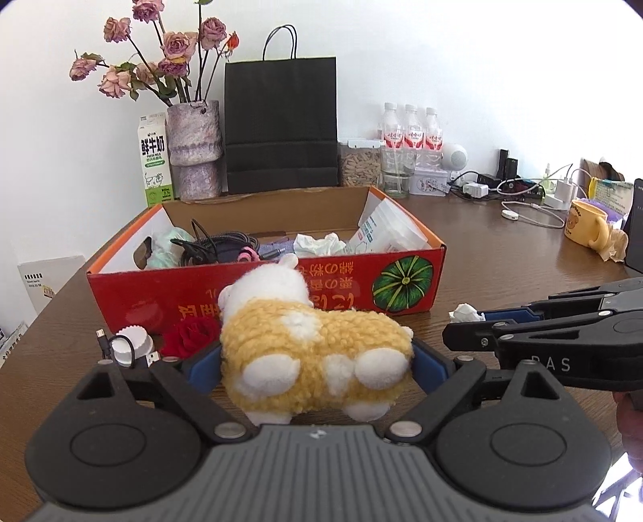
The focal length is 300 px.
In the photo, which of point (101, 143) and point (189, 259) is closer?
point (189, 259)

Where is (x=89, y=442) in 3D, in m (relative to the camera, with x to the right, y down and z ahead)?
(-0.050, 0.038, 0.042)

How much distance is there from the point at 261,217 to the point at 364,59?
0.55 metres

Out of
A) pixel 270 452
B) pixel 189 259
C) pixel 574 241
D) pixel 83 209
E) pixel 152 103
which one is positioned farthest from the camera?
pixel 83 209

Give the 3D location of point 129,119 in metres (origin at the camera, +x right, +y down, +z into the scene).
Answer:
(-0.521, -0.412, 0.630)

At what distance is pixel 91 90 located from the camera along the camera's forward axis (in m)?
0.56

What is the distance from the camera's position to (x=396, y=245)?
10.46 inches

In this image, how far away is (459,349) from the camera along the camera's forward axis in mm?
174

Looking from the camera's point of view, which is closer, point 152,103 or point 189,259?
point 189,259

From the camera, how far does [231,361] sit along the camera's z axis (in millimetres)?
122

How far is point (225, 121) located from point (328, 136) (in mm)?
236

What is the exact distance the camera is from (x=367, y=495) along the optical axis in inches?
1.58

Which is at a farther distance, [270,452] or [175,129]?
[175,129]

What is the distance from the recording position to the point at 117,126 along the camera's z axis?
0.63 metres

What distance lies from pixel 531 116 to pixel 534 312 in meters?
0.99

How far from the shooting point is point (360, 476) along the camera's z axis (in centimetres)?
4.5

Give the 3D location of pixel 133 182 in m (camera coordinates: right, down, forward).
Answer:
(-0.531, -0.246, 0.714)

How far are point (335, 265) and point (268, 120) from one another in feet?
1.66

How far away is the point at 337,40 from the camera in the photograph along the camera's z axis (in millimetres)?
612

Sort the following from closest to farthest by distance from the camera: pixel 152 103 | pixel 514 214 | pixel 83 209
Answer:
pixel 514 214
pixel 152 103
pixel 83 209

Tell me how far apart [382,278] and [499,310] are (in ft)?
0.34

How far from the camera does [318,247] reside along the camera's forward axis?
37.0 cm

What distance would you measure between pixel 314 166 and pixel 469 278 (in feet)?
1.47
